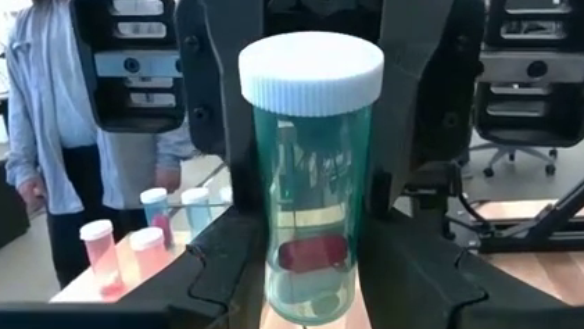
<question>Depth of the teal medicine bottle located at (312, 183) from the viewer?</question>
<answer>8.5 centimeters.</answer>
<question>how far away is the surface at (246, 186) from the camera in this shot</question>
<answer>10.0 centimeters.</answer>
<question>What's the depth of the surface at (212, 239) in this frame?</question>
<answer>7.9 centimeters.</answer>
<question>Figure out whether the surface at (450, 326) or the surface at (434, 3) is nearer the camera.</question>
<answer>The surface at (450, 326).</answer>
